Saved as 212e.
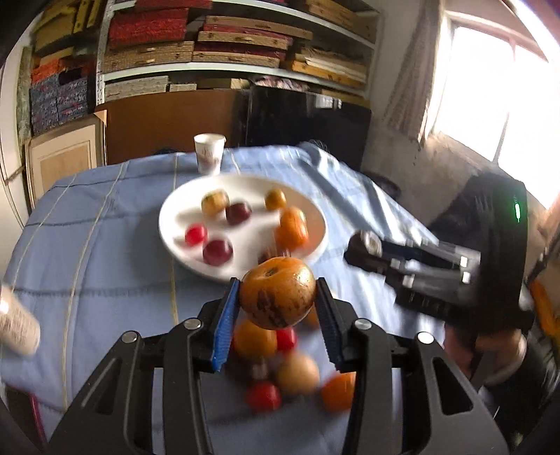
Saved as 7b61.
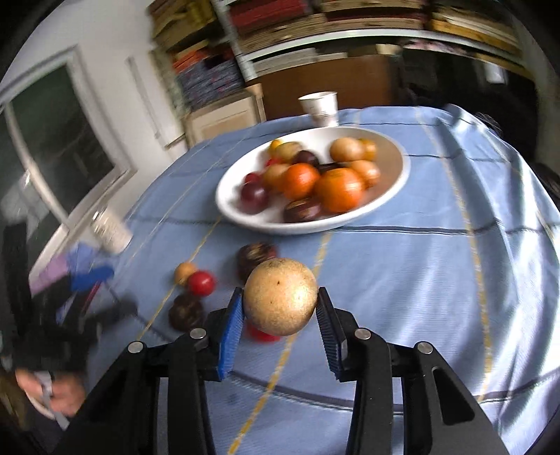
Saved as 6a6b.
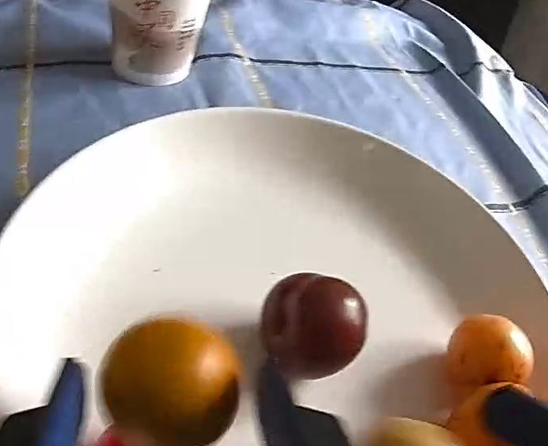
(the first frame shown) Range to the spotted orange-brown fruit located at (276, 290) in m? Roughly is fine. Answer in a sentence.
It's roughly 0.10 m from the lens.
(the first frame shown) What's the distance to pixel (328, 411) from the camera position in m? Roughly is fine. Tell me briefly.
Roughly 0.15 m from the viewpoint.
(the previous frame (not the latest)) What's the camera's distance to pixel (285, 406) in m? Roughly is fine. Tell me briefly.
About 0.12 m from the camera.
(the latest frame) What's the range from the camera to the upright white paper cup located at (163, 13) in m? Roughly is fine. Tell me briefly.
About 0.27 m from the camera.
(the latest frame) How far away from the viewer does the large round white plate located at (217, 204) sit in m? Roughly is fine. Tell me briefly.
Approximately 0.23 m.
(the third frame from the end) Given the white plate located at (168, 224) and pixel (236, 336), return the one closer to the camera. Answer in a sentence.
Pixel (236, 336) is closer to the camera.
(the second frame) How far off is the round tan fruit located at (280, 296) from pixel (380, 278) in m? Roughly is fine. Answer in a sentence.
The distance is about 0.11 m.
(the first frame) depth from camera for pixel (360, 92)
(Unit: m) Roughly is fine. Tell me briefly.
1.38 m from the camera.
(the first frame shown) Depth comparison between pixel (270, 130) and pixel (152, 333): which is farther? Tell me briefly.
pixel (270, 130)
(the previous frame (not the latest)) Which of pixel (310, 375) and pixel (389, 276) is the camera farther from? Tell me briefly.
Pixel (389, 276), by depth.
